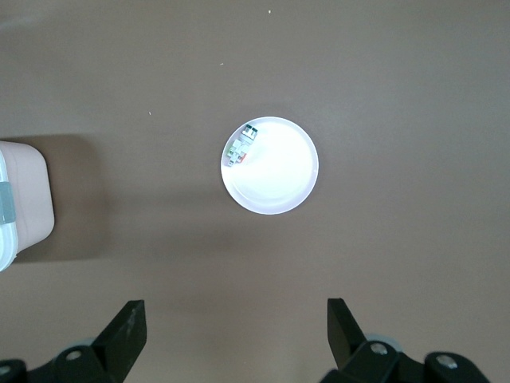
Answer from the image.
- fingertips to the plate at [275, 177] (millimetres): right 51 / up 38 / forward 445
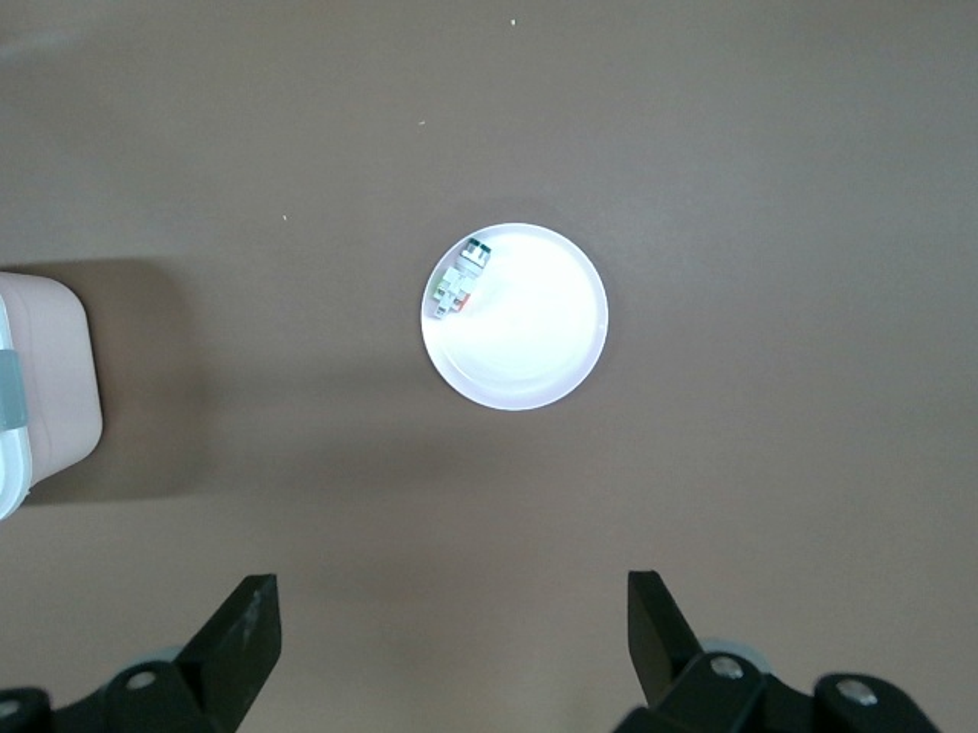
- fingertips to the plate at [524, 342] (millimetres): right 48 / up 35 / forward 445
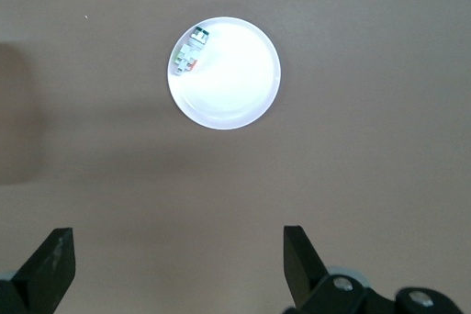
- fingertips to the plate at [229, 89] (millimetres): right 62 / up 34 / forward 443
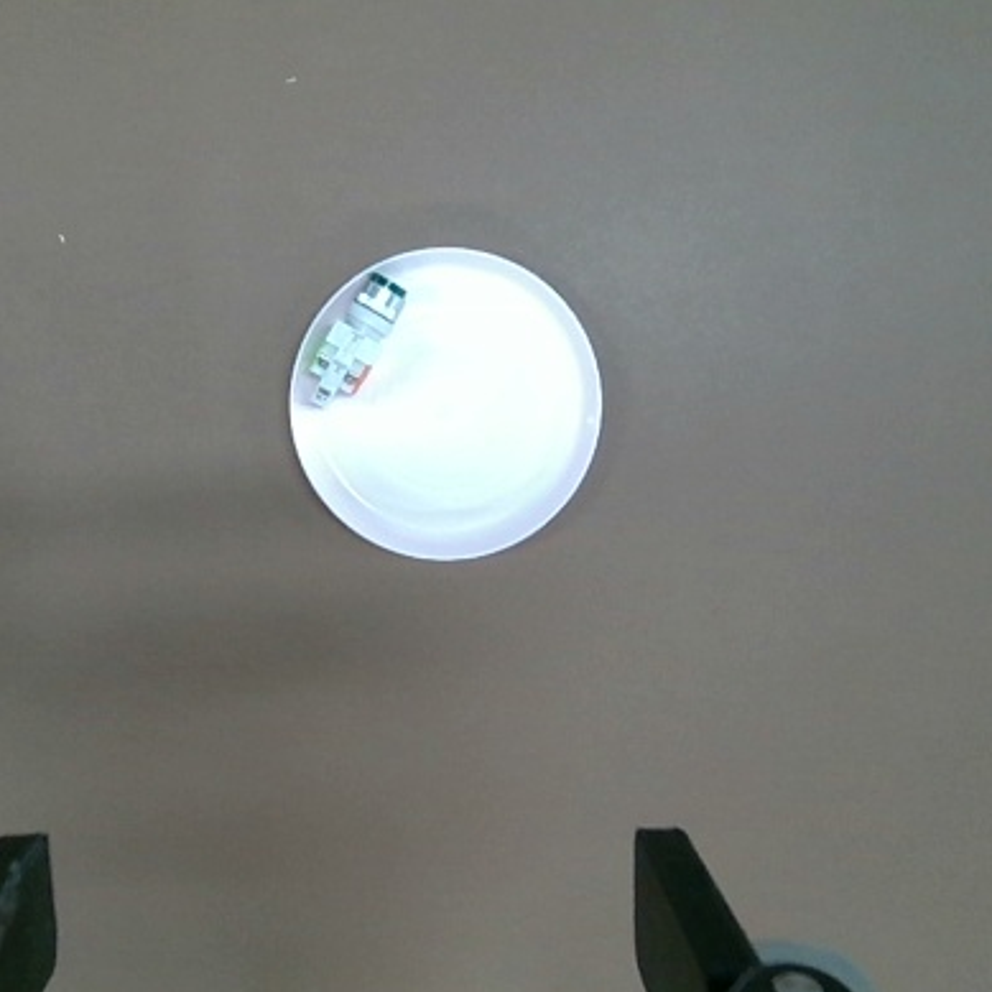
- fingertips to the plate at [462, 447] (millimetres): right 48 / up 35 / forward 445
